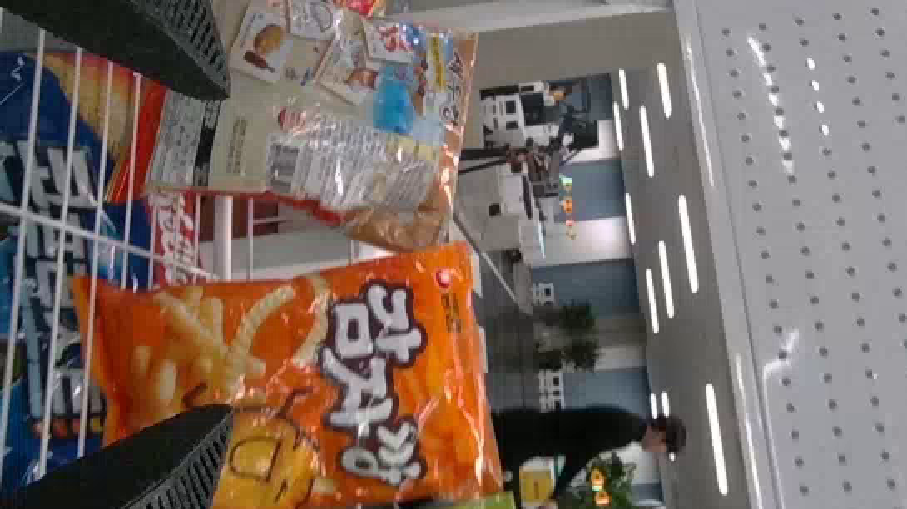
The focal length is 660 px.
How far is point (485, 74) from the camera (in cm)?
246.2
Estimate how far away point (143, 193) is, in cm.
40.9
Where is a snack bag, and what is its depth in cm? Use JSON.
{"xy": [348, 368], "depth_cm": 36.6}
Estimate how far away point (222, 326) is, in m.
0.344
